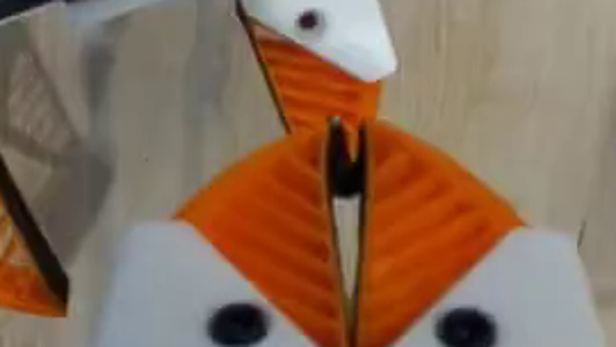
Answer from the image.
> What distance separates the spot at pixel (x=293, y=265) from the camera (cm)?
Its depth is about 15.8 centimetres.
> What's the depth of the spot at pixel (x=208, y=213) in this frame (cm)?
Approximately 17.3 centimetres.
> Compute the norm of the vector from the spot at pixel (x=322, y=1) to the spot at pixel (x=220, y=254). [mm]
Just about 115 millimetres.
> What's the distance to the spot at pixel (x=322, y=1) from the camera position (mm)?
About 252 millimetres.
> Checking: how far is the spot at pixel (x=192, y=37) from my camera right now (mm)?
That's 430 millimetres.
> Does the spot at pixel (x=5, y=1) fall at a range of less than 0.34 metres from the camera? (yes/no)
yes
